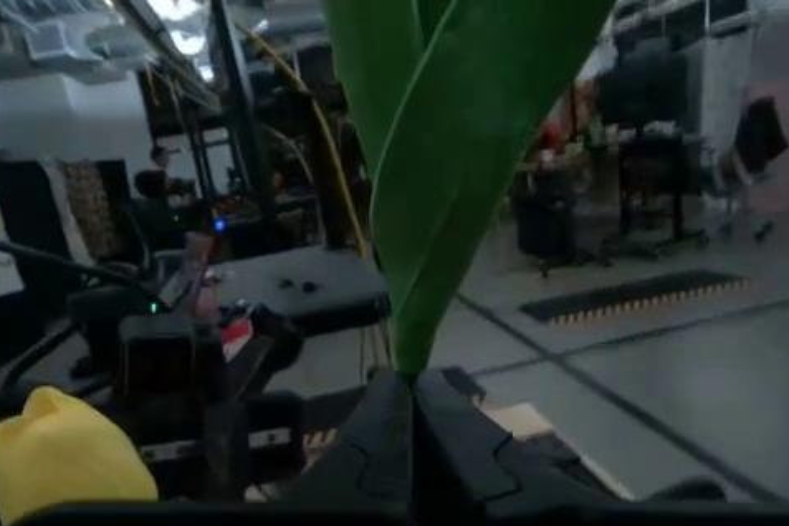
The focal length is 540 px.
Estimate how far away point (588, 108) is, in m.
4.497
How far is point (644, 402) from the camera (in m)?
2.287
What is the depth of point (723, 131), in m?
4.057
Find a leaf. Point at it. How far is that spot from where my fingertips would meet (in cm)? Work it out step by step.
Where the fingertips would meet: at (411, 391), depth ~ 10.9 cm
Leaf: at (510, 47), depth ~ 8.4 cm
Forward = object depth - fingertip depth = 8.4 - 10.9 = -2.5 cm
Right of the fingertips ~ 1.3 cm
Down from the fingertips ~ -5.8 cm
Distance = sqrt(forward**2 + right**2 + down**2) = sqrt((-2.5)**2 + 1.3**2 + (-5.8)**2) = 6.4 cm
